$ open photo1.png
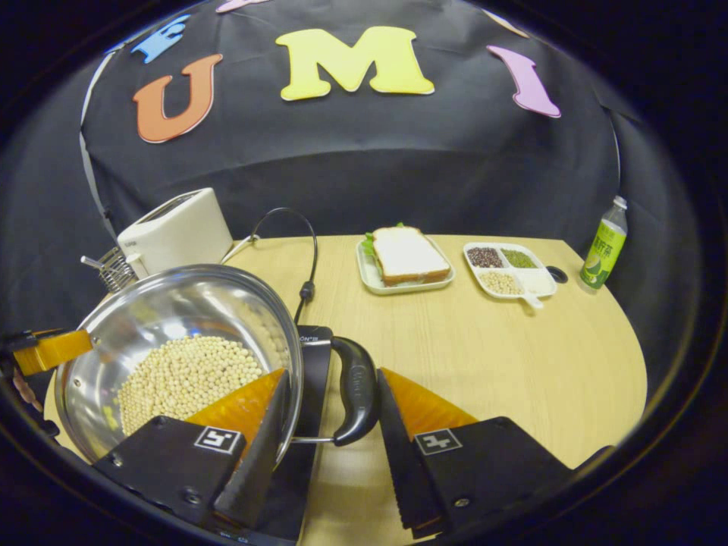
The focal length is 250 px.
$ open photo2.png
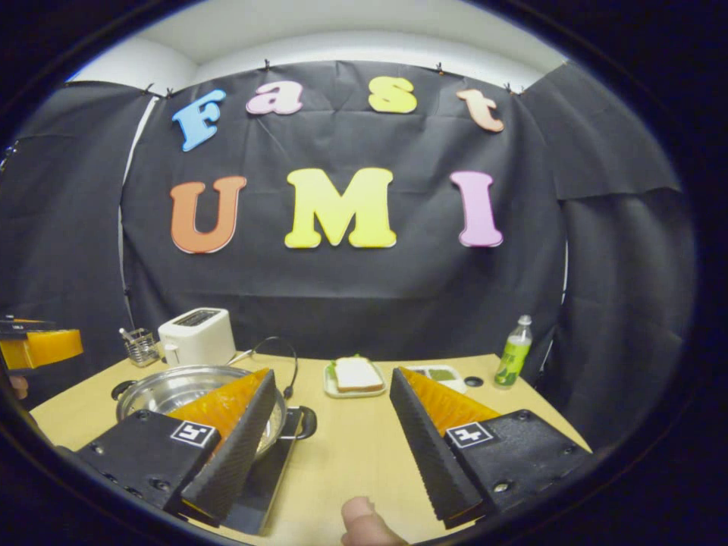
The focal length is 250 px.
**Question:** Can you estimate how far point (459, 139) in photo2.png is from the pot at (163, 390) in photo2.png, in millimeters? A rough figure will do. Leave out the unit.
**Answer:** 1204

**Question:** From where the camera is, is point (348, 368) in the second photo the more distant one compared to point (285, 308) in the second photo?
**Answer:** no

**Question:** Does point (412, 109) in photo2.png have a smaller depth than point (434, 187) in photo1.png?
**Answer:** no

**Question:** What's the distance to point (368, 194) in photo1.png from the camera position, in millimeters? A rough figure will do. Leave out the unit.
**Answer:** 567

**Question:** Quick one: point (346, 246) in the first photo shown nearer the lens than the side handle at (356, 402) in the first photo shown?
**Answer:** no

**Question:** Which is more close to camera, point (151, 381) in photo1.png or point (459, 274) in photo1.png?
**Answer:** point (151, 381) in photo1.png

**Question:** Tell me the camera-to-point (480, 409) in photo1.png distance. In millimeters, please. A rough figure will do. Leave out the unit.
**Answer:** 199

